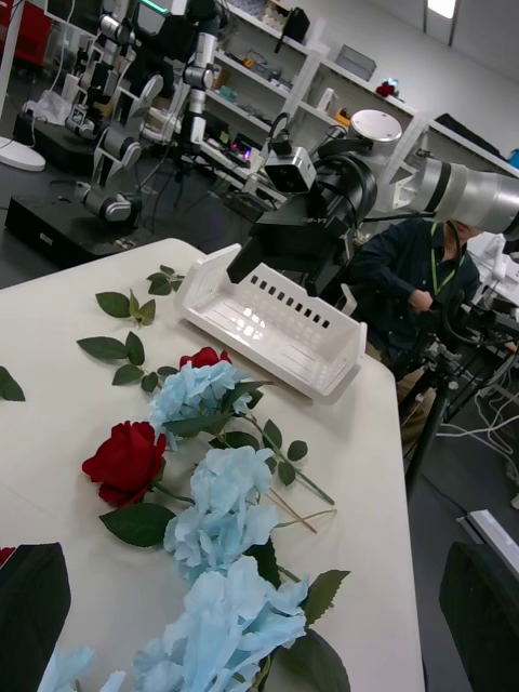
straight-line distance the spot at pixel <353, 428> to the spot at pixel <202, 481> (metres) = 0.46
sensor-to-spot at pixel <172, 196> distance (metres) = 4.24
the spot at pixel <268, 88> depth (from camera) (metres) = 5.55
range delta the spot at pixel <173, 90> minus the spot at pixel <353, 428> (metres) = 1.45
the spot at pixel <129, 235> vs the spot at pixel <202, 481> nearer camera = spot at pixel <202, 481>
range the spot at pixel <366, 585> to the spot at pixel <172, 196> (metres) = 4.25
